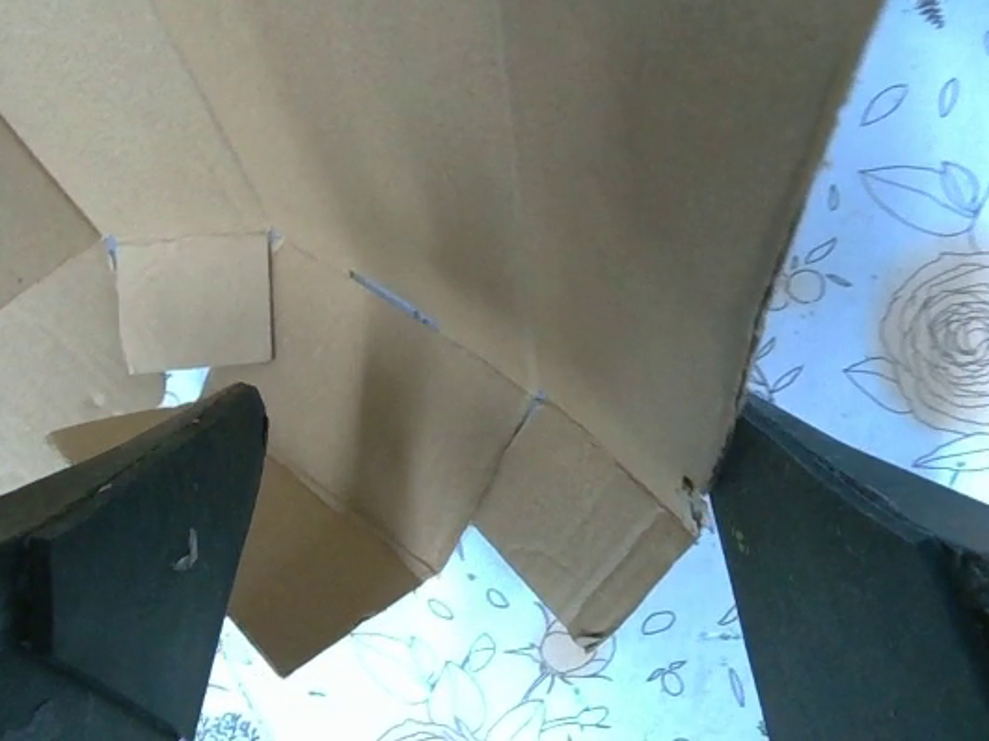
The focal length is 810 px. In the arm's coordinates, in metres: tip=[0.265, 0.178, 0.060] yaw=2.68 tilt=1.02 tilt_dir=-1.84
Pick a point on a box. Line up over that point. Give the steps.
Box: pixel (129, 190)
Spot straight below the gripper: (529, 401)
Error right in the picture ≈ -0.099 m
Error up in the picture ≈ 0.053 m
Picture right, in the arm's axes = (cos(yaw), sin(yaw)) = (cos(2.68), sin(2.68)) = (-0.895, 0.445)
Picture up, in the arm's axes = (-sin(yaw), cos(yaw)) = (-0.445, -0.895)
Move = error right × picture right + error up × picture up = -0.099 × (-0.895, 0.445) + 0.053 × (-0.445, -0.895) = (0.065, -0.091) m
New position = tip + move = (0.265, 0.178) + (0.065, -0.091) = (0.330, 0.087) m
Distance to move = √(0.065² + (-0.091)²) = 0.112 m
Lined up to begin with (within 0.02 m)? 0.112 ≥ 0.02, so no
